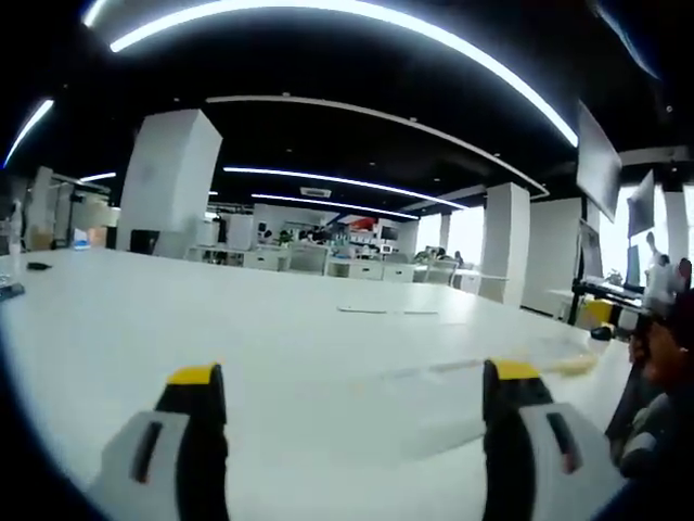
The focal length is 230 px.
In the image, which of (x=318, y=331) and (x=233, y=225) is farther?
(x=233, y=225)

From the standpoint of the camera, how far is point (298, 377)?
0.822ft

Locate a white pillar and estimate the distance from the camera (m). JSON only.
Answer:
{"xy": [167, 179], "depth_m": 2.053}

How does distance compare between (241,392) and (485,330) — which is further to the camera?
(485,330)

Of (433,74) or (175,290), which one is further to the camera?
(433,74)

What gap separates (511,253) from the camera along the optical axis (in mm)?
3696

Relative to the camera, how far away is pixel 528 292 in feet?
12.982

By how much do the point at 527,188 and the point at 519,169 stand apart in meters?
0.929

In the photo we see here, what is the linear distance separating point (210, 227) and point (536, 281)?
6.005 m

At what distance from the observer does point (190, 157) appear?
225.8cm

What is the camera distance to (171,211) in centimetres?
209.3

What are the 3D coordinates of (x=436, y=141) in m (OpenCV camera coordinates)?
(1.387, -1.930, 3.183)

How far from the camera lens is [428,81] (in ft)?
6.321

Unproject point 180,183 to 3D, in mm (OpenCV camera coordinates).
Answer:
(-2166, -962, 2172)

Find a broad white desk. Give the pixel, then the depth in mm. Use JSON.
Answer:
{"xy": [271, 326], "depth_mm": 404}

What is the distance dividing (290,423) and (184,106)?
3.843m

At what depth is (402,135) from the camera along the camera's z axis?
3.182m

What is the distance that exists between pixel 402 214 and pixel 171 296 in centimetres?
574.7

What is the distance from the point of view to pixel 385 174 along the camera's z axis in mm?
4781
